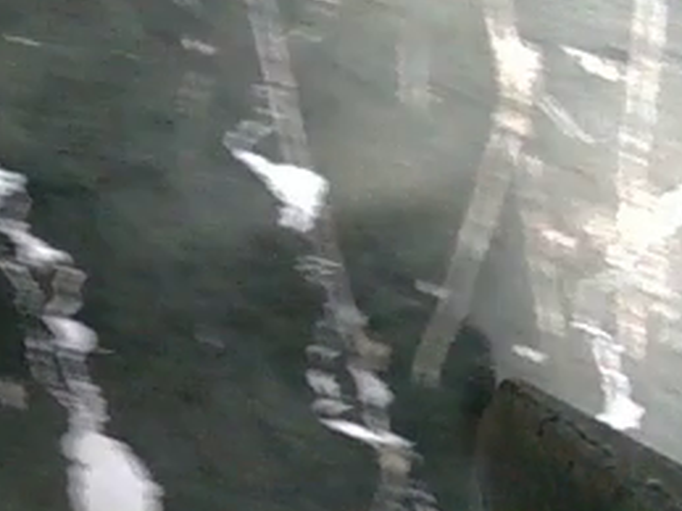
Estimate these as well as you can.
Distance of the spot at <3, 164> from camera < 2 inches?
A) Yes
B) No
B)
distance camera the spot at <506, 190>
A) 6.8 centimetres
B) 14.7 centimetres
B)
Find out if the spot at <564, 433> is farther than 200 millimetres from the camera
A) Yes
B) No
B)
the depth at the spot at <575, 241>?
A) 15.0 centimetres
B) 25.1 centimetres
A)
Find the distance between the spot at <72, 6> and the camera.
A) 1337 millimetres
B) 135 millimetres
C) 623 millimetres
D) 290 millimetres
B)
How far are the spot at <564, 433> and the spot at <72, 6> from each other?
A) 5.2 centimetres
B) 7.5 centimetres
B)
